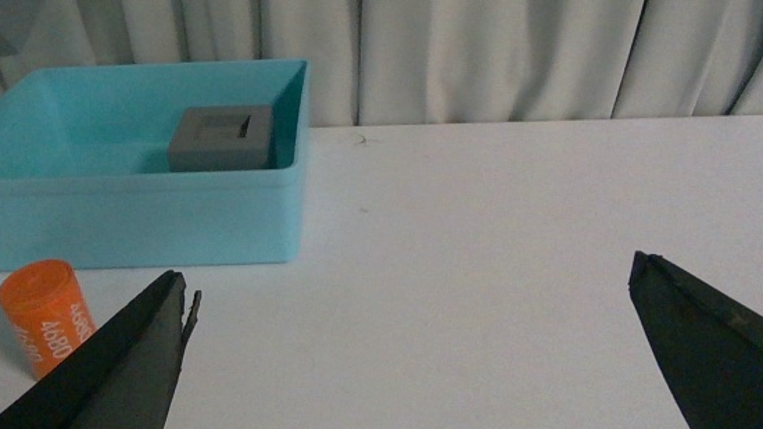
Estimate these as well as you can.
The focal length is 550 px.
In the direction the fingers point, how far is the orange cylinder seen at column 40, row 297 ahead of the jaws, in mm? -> 178 millimeters
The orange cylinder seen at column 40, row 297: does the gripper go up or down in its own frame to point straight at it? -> Down
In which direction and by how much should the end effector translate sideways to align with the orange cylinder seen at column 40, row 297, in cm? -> Left: 20.0 centimeters
